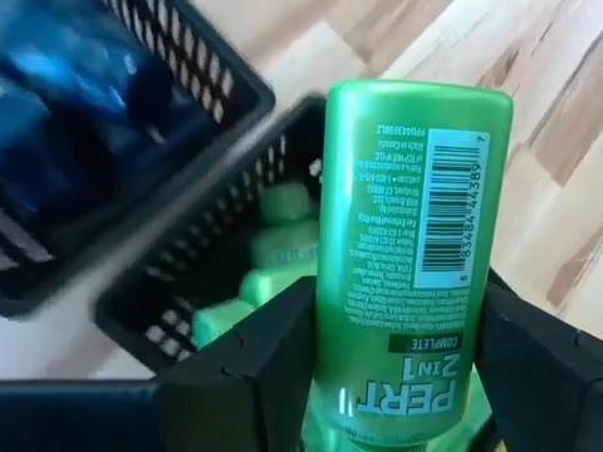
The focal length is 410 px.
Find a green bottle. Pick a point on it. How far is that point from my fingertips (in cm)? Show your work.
Where the fingertips would meet: at (389, 301), depth ≈ 11.0 cm
Green bottle: at (415, 133), depth ≈ 7.2 cm
Forward = object depth - fingertip depth = 7.2 - 11.0 = -3.8 cm
Right of the fingertips ≈ 0.1 cm
Down from the fingertips ≈ -3.6 cm
Straight-line distance = sqrt(forward^2 + right^2 + down^2) = sqrt((-3.8)^2 + 0.1^2 + (-3.6)^2) = 5.2 cm
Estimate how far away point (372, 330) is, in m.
0.081
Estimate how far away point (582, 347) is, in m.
0.067
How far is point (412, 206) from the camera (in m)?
0.074
